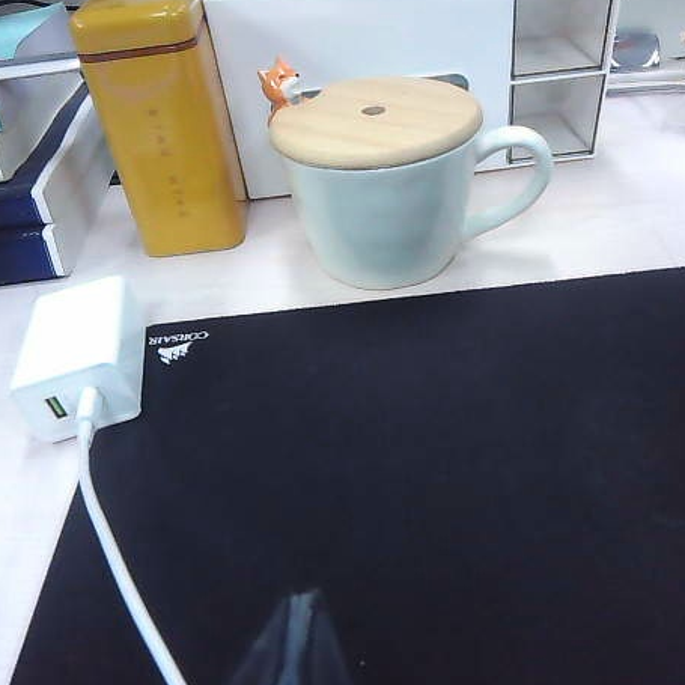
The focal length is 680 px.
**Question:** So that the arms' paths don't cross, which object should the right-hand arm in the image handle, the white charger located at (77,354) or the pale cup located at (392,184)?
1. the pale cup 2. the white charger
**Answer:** 1.

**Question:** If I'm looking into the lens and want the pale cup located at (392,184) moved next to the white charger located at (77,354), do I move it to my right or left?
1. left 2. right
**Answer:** 2.

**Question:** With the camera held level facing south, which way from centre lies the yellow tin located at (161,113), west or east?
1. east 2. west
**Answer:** 1.

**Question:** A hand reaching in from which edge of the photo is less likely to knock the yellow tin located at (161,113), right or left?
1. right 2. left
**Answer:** 1.

